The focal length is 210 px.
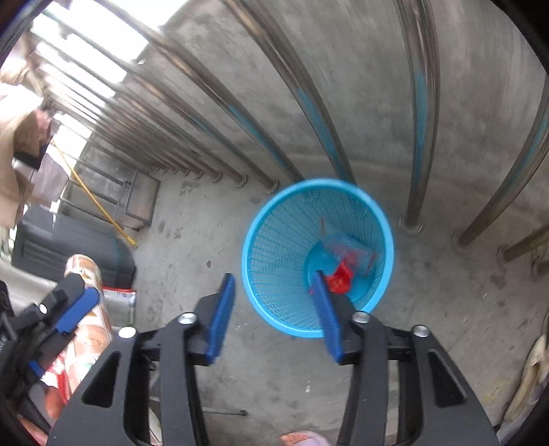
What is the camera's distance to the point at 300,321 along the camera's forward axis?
1.140 feet

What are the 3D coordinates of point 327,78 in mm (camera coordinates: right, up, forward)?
(109, 300, 337)

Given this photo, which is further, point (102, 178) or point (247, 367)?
point (102, 178)

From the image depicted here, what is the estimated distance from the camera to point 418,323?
361mm

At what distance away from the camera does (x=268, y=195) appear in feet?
2.319

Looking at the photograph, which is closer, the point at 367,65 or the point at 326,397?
the point at 367,65

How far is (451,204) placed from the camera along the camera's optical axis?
391 millimetres

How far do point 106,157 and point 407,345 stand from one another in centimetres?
182.9

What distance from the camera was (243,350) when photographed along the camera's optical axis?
56.7 cm

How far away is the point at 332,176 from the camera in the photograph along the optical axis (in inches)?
23.44

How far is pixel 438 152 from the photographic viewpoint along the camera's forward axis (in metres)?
0.377

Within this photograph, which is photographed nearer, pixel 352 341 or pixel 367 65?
pixel 352 341

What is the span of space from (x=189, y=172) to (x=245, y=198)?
19.87 inches

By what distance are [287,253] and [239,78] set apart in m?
0.429

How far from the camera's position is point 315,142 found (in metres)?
0.577

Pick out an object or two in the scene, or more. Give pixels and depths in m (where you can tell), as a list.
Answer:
- dark bin [69,247]
- clear bag [357,252]
- yellow pole [93,198]
- red wrapper [340,278]: 0.439 m

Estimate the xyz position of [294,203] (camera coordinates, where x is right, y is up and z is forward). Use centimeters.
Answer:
(4.1, 4.5, 39.2)

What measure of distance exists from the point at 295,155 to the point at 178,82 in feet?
1.468
